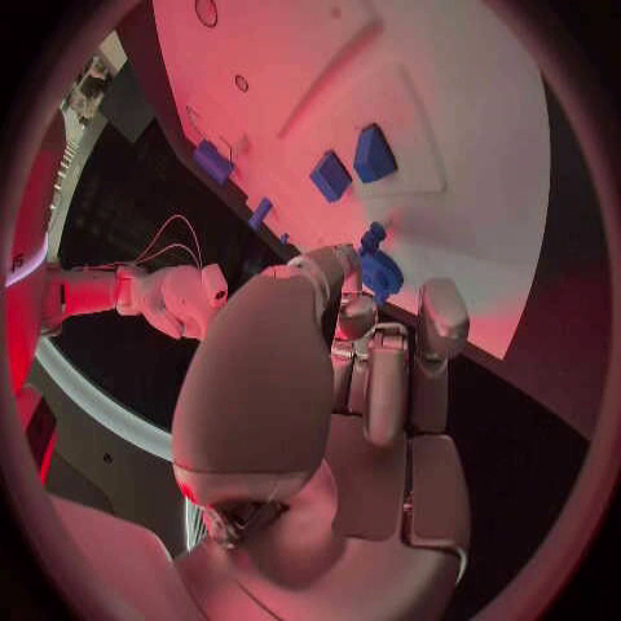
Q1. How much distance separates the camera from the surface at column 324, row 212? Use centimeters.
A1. 17.1cm

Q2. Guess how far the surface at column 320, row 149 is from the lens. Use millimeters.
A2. 98mm

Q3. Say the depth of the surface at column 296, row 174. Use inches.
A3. 5.6in

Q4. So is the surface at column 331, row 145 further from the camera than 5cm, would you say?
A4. yes

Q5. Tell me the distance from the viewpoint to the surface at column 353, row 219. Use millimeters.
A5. 145mm

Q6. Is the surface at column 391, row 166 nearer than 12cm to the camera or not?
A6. yes

